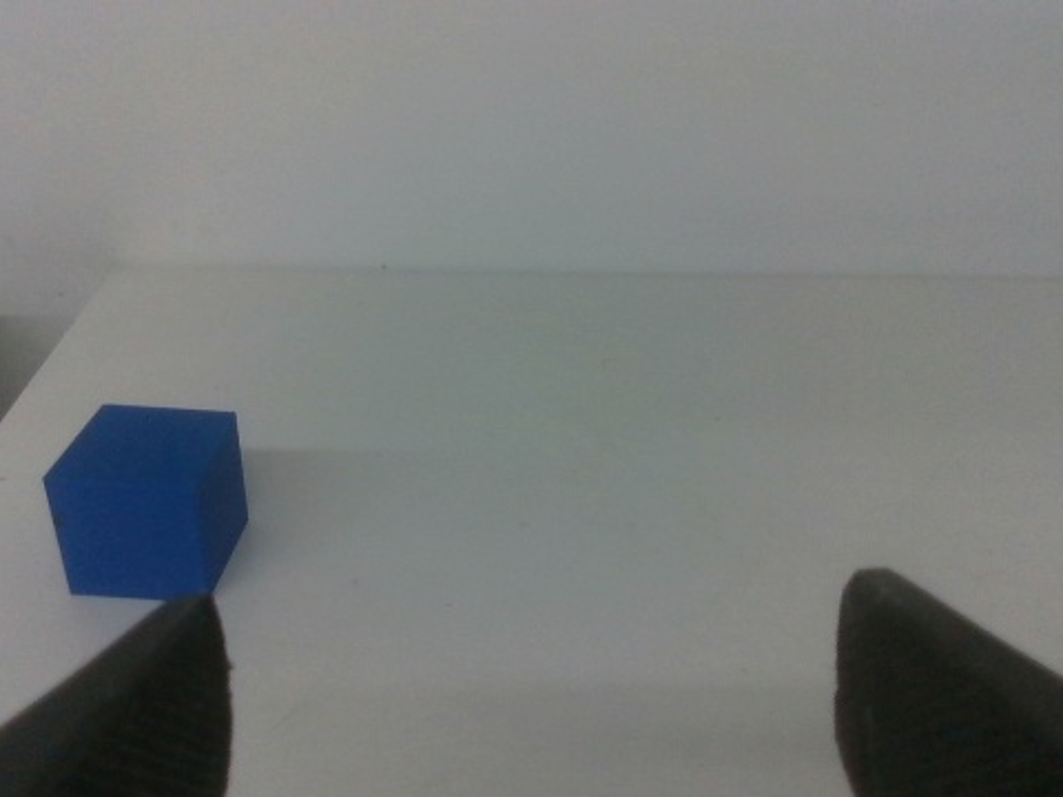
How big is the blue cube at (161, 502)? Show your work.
Actual span: about 7.0 cm
Edge pixels: (49, 502), (244, 502)
Span in pixels = 244 - 49 = 195 px
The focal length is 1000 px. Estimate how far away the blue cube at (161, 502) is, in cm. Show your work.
Distance from the camera = focal length * actual span / span in pixels = 1000 * 7.0 / 195 = 35.9 cm
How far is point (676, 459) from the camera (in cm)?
45.2
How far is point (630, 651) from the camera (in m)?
0.345
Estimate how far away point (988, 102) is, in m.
0.585
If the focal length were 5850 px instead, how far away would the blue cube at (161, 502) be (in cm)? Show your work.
Distance from the camera = focal length * actual span / span in pixels = 5850 * 7.0 / 195 = 210.0 cm
